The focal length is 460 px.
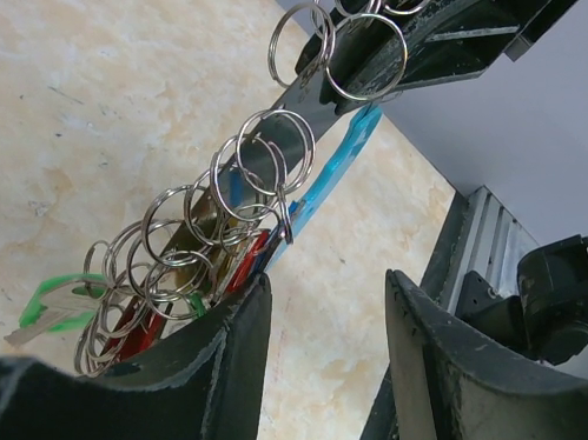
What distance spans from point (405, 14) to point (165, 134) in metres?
0.284

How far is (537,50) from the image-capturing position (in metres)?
0.573

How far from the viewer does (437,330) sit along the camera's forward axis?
9.2 centimetres

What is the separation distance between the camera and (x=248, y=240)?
5.75 inches

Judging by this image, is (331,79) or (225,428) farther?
(331,79)

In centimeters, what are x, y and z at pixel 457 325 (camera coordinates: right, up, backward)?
(3.5, -2.3, -9.6)

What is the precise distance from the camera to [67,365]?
0.836ft

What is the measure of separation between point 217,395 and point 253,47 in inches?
19.84

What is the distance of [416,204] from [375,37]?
1.439ft

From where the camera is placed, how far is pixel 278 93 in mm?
511

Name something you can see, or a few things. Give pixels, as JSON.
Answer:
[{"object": "keys", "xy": [137, 321]}]

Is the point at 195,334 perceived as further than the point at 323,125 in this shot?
No

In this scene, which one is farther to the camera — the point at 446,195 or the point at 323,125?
the point at 446,195

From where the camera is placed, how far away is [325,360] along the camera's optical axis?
355 millimetres

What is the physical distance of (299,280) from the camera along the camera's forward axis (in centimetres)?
38.3

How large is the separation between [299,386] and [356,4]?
0.873 ft

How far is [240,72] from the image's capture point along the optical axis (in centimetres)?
49.0

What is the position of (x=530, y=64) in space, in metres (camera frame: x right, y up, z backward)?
(0.313, 0.207, -0.586)
